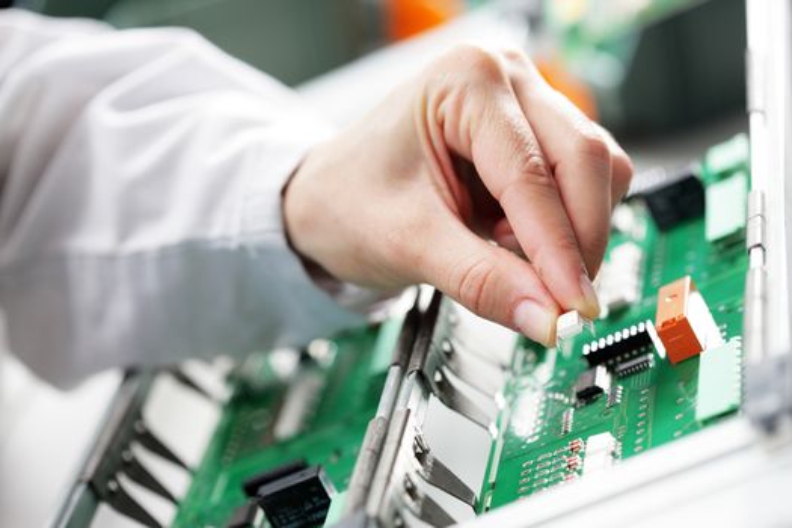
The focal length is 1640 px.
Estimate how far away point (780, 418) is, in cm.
45.0
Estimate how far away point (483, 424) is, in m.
0.567
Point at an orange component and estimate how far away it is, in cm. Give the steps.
Position in the image: (678, 320)
Endpoints: (675, 281), (679, 361)
Size in pixels = √((679 − 675)² + (361 − 281)²) = 80 px
True size ≈ 2.7 cm
Distance = focal length × true size / size in pixels = 1640 × 2.7 / 80 = 55.4 cm
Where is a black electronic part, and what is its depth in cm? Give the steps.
Position in the image: (619, 344)
Endpoints: (586, 358), (652, 326)
Size in pixels = √((652 − 586)² + (358 − 326)²) = 73 px
True size ≈ 2.5 cm
Distance = focal length × true size / size in pixels = 1640 × 2.5 / 73 = 56.2 cm
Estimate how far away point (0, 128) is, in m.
0.716
